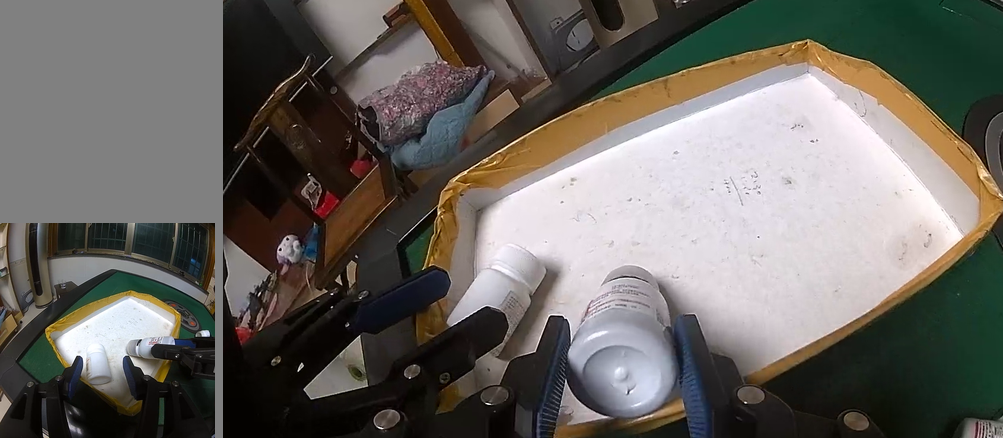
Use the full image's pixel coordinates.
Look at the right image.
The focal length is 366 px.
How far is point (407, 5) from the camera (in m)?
1.22
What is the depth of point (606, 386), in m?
0.10
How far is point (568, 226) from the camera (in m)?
0.23
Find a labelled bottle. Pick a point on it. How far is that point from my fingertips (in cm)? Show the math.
Where the fingertips would meet: at (619, 336), depth ≈ 12.9 cm
Labelled bottle: at (623, 350), depth ≈ 9.9 cm
Ahead = object depth - fingertip depth = 9.9 - 12.9 = -3.0 cm
Right of the fingertips ≈ 0.1 cm
Down from the fingertips ≈ -0.5 cm
Total distance = √(ahead² + right² + down²) = √((-3.0)² + 0.1² + (-0.5)²) = 3.0 cm
